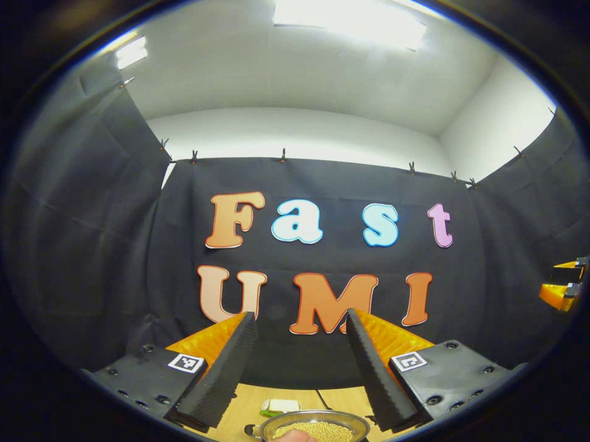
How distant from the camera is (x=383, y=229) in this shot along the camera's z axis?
76.8 centimetres

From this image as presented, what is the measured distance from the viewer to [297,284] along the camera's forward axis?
697mm

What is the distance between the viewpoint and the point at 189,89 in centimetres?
150.1

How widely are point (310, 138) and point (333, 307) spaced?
1.71 metres

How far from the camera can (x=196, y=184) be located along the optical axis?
0.90 metres

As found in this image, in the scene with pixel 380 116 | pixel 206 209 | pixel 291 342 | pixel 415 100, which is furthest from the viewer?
pixel 380 116

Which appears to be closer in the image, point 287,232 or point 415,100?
point 287,232

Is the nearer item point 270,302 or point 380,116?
point 270,302

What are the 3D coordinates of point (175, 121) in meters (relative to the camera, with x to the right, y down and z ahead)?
(-1.439, -1.360, 1.760)

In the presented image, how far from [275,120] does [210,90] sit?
0.91 m

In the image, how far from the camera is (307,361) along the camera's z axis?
600mm

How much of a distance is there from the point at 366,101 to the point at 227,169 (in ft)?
6.09

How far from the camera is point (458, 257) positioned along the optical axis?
2.298 ft

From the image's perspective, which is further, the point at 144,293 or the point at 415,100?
the point at 415,100

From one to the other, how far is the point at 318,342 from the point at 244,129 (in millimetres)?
2049

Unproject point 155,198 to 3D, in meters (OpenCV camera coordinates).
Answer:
(-0.717, -0.133, 0.820)

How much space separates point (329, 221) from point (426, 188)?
0.59 m

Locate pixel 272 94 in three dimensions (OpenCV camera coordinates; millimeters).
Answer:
(-252, -1602, 1766)

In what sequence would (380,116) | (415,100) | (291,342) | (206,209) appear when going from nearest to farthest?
(291,342)
(206,209)
(415,100)
(380,116)

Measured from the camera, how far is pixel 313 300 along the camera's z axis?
26.54 inches

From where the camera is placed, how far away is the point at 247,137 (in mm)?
1734

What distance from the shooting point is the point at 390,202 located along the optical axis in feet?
2.71

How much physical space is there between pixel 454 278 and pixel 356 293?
0.52m
